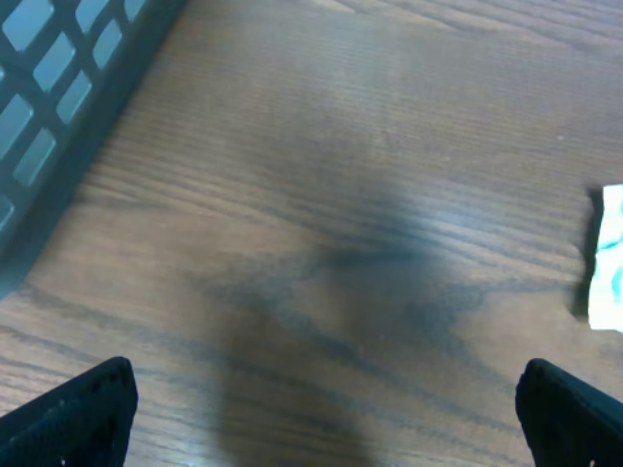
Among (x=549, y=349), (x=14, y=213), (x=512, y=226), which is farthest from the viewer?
(x=512, y=226)

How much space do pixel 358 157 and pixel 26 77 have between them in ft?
0.552

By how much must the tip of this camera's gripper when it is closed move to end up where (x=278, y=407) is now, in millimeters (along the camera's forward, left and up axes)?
(108, 18, -50)

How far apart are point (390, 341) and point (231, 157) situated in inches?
5.54

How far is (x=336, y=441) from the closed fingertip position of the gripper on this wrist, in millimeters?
122

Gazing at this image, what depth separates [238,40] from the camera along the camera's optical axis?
292 millimetres

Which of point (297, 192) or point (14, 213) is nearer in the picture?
point (14, 213)

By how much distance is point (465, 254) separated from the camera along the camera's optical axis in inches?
9.24

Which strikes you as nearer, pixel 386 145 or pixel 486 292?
pixel 486 292

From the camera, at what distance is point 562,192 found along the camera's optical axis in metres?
0.251

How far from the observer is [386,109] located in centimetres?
27.2

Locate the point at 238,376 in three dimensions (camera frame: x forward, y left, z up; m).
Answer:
(0.209, 0.036, -0.071)

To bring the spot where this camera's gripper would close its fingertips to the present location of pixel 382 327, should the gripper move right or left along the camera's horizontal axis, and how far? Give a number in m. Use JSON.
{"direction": "right", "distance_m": 0.035}

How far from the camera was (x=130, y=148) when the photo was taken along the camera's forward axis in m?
0.257

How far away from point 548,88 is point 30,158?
1.017 feet

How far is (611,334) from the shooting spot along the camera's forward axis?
219mm

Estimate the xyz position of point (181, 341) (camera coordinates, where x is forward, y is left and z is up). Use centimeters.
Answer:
(21.5, 6.6, -5.5)

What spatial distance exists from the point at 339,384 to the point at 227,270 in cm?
8.3

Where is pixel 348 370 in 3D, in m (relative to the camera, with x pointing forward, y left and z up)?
(0.210, -0.019, -0.069)

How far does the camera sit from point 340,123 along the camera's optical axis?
267 mm

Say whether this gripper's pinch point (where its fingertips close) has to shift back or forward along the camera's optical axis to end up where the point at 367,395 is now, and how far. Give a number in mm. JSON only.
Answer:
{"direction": "forward", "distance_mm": 111}

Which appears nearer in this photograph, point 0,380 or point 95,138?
point 0,380

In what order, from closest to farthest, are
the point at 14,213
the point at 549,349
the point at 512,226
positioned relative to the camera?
the point at 14,213
the point at 549,349
the point at 512,226

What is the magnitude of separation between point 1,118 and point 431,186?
212 mm

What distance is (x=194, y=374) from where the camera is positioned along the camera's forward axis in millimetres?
209

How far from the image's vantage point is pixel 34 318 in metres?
0.218

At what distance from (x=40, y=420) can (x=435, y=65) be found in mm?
294
